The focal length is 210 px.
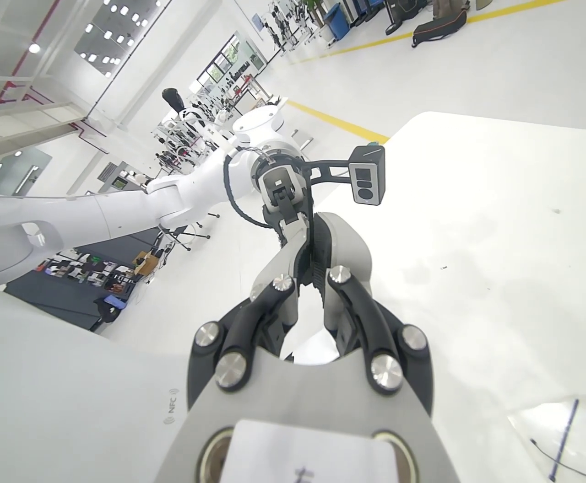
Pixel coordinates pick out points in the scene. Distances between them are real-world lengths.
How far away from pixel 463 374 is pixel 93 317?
5.673 meters

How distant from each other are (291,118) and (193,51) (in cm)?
462.6

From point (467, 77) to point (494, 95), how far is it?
392 millimetres

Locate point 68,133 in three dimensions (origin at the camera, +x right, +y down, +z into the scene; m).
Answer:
(-6.349, -2.418, 5.343)

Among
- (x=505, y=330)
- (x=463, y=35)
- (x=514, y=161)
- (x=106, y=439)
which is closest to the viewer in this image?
(x=106, y=439)

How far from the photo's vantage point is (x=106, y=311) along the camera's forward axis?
3.841m

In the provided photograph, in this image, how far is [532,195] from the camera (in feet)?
1.314

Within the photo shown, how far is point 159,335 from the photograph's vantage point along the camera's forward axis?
2487 millimetres

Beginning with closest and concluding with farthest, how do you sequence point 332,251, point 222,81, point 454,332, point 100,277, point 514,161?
point 332,251 < point 454,332 < point 514,161 < point 100,277 < point 222,81

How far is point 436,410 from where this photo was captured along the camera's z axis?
0.325 m

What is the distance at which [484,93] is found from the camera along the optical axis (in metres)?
1.456

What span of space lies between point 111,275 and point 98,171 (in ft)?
11.920

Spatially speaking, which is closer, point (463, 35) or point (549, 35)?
point (549, 35)

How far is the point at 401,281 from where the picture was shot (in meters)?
0.465

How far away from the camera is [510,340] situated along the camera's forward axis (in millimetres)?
318

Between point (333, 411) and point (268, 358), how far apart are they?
23 millimetres

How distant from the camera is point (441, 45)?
2075mm

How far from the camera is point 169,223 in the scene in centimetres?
42.1

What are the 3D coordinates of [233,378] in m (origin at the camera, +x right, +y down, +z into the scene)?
(-0.021, 0.041, 0.055)

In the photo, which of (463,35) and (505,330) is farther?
(463,35)

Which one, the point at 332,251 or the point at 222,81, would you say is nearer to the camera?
the point at 332,251

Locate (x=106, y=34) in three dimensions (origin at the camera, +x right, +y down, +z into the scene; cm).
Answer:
(-517.3, -485.9, 513.6)

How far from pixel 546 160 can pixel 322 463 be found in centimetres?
63.6
